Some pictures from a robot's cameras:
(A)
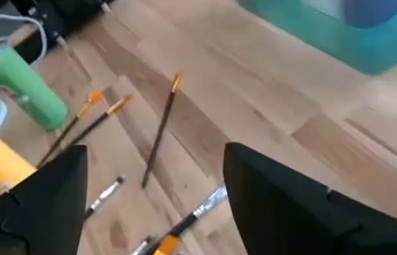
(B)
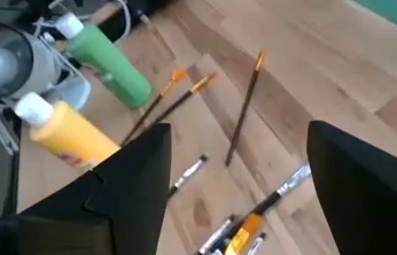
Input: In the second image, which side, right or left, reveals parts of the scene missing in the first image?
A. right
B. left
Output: B
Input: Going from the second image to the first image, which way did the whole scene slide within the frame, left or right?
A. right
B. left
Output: B
